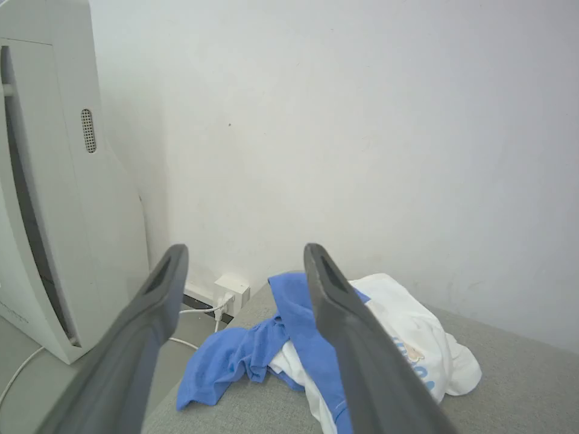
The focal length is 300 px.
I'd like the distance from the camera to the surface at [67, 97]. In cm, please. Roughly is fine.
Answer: 52cm
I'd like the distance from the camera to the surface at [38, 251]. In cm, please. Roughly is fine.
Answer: 58cm
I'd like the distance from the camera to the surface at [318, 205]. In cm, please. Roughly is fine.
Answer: 67cm
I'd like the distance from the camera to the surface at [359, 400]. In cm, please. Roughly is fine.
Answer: 6cm
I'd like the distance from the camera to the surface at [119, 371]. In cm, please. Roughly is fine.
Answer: 6cm
